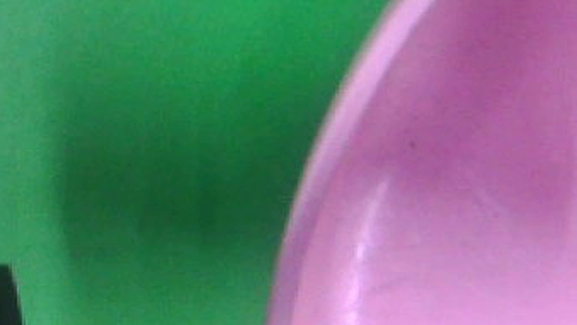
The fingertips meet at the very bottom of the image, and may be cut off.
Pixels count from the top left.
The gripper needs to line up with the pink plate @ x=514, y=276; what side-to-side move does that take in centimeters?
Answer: 3.3 right
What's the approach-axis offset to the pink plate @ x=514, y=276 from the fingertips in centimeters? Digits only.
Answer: 1.4
